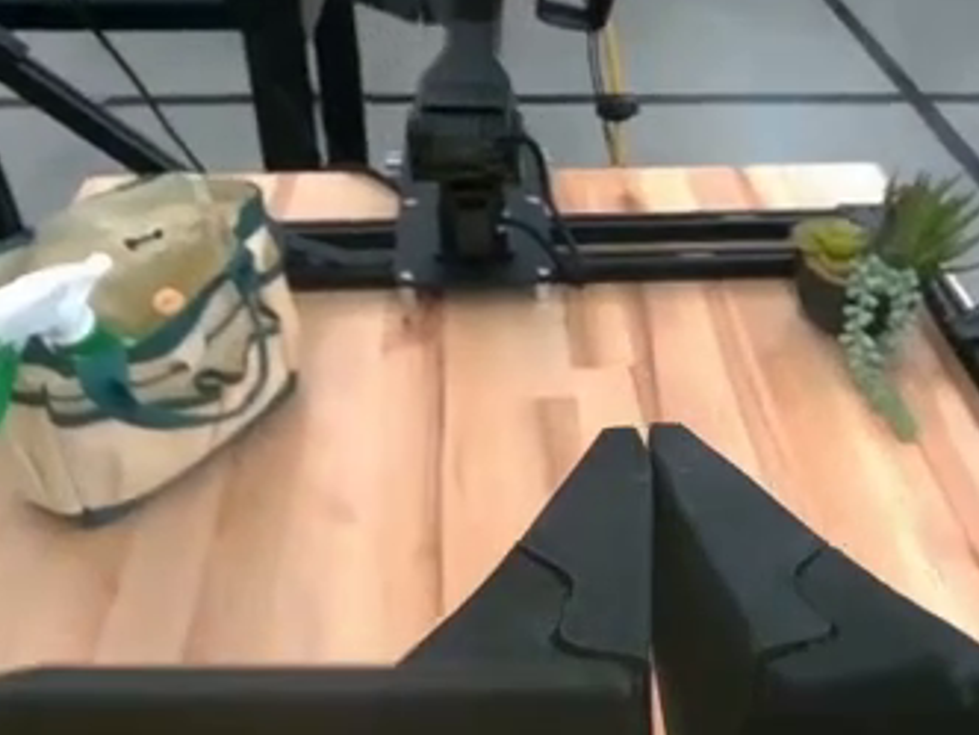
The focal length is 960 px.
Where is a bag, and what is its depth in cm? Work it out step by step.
Position in the image: (148, 343)
Endpoints: (13, 390), (286, 286)
Apparent size = √((286 - 13)² + (390 - 286)²) = 292 px
Actual size ≈ 17.0 cm
Depth = focal length × actual size / apparent size = 960 × 17.0 / 292 = 55.9 cm
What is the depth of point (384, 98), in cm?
292.7
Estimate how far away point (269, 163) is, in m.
1.28
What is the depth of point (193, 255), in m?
0.56
